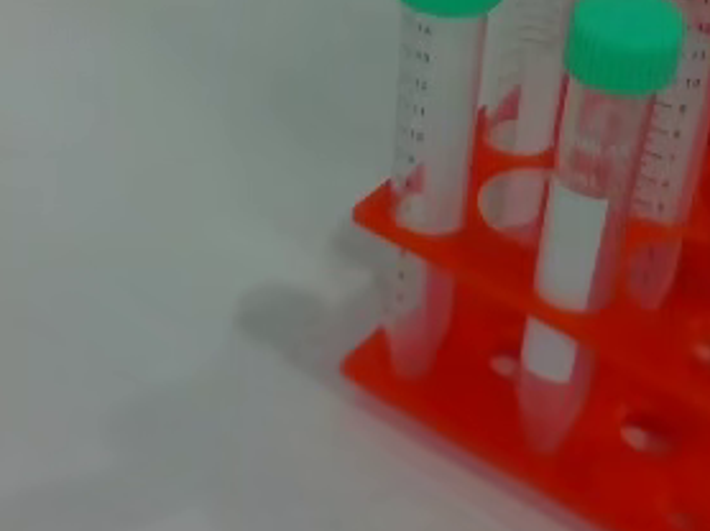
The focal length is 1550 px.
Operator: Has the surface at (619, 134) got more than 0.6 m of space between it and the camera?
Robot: no
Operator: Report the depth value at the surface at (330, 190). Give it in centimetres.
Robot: 41.5 cm
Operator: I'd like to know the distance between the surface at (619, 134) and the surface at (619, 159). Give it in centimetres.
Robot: 0.6 cm
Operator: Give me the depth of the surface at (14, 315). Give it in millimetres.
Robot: 372 mm
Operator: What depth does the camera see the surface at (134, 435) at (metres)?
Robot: 0.347 m
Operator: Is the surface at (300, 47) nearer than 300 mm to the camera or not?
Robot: no
